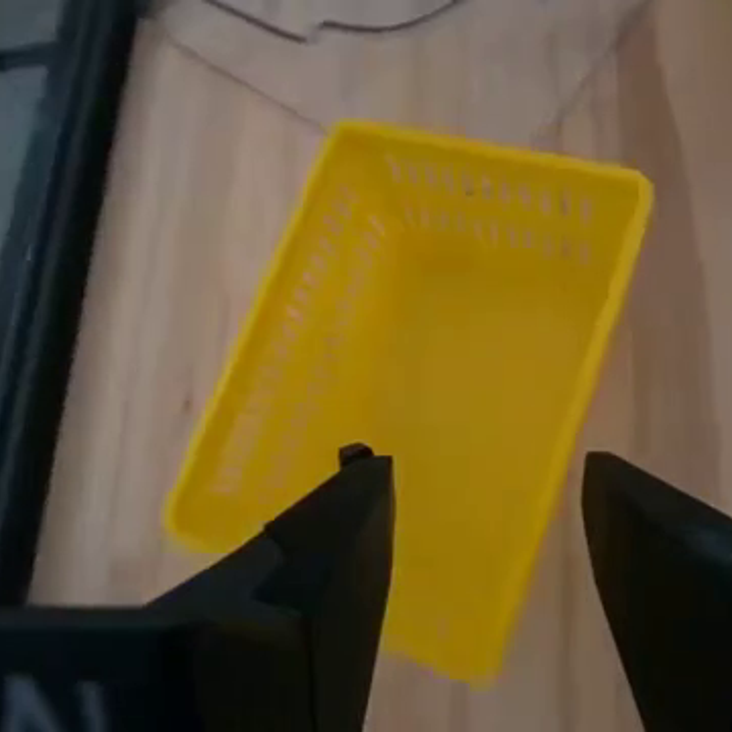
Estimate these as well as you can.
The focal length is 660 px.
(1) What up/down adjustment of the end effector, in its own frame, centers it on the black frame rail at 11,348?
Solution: Down by 3 centimeters.
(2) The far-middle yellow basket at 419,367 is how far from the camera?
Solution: 25 centimeters.
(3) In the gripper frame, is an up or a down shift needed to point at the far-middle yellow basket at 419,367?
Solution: Down.
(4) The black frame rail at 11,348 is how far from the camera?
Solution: 27 centimeters.
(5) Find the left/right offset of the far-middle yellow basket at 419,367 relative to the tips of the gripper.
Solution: Left by 2 centimeters.
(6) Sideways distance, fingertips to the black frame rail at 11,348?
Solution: Left by 19 centimeters.
